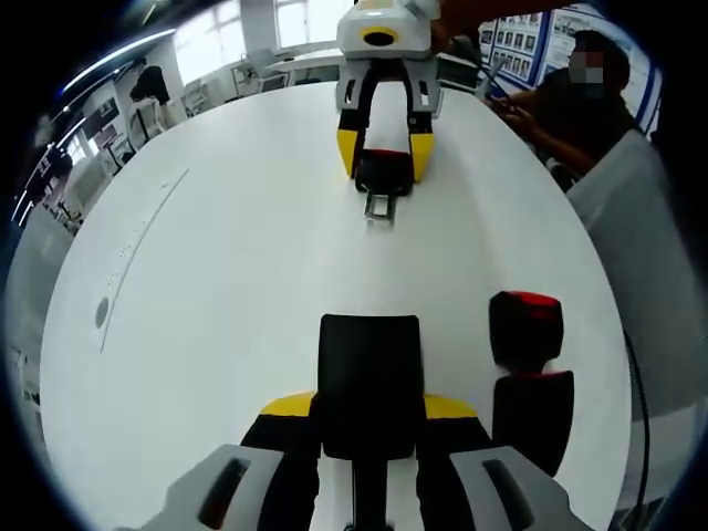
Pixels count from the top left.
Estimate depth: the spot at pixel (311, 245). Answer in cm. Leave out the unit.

17.7

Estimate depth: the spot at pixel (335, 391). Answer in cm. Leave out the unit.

9.6

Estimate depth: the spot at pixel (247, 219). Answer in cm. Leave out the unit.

19.5

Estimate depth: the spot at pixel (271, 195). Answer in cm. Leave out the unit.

20.9

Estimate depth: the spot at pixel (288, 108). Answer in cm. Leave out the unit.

34.8

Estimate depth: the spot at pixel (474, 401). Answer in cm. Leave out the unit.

12.0

